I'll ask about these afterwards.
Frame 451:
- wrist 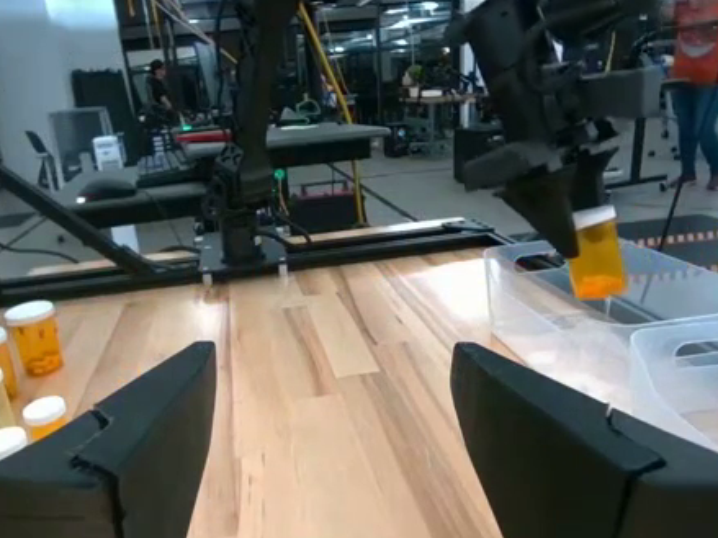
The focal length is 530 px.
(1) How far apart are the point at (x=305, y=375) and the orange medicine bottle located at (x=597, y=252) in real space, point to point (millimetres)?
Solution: about 271 mm
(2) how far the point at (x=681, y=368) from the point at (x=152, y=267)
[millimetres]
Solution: about 619 mm
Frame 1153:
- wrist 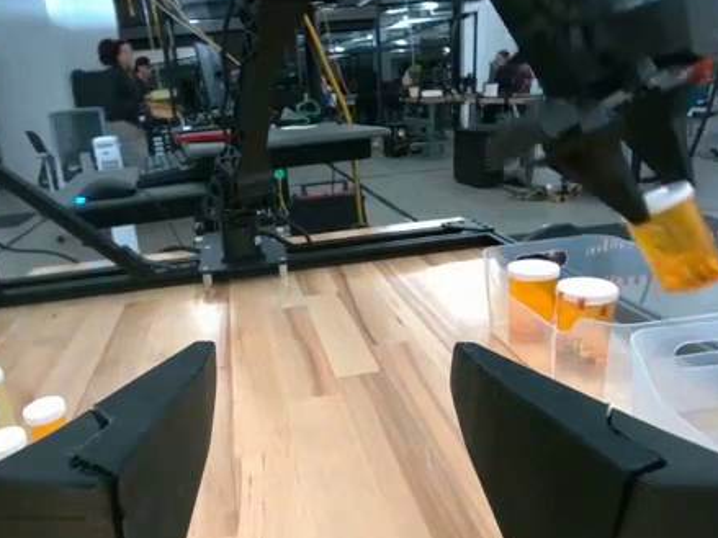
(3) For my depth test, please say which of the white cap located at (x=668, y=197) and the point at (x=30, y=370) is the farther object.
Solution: the point at (x=30, y=370)
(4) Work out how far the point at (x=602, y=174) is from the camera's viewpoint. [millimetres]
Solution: about 378 mm
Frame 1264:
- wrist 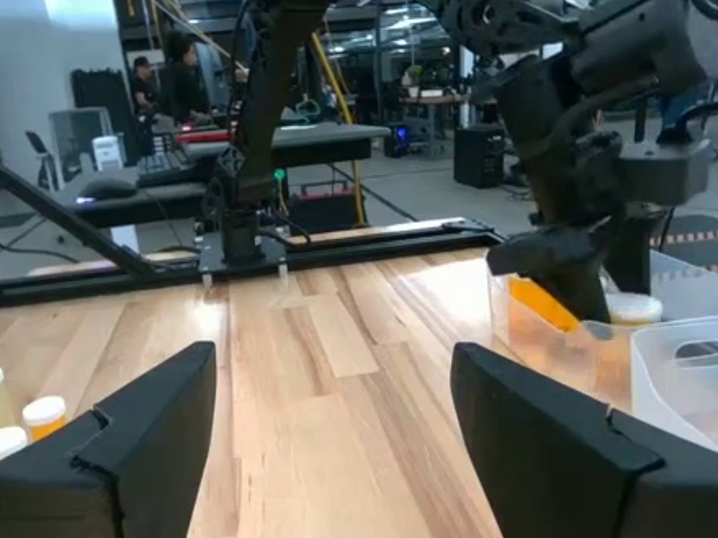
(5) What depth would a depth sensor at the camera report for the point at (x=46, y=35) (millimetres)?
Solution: about 4281 mm
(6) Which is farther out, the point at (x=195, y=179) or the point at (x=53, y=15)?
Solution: the point at (x=53, y=15)
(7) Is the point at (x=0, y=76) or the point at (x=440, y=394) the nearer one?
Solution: the point at (x=440, y=394)
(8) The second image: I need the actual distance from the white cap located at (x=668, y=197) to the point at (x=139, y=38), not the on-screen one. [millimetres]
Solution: about 4924 mm
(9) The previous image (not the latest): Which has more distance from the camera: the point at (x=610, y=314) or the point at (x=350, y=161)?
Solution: the point at (x=350, y=161)
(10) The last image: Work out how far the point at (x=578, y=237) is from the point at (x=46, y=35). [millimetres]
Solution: about 5247 mm
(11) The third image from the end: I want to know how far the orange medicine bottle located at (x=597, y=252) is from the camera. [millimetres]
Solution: about 458 mm
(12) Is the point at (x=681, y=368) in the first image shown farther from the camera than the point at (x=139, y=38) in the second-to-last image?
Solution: no
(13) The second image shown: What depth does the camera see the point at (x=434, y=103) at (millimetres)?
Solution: about 4748 mm
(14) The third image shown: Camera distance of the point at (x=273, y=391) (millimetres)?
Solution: about 462 mm
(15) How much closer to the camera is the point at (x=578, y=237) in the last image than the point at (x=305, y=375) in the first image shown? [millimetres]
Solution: 93 mm
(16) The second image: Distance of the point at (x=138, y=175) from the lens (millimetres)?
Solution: about 1179 mm
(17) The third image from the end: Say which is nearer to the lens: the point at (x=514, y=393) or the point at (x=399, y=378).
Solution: the point at (x=514, y=393)
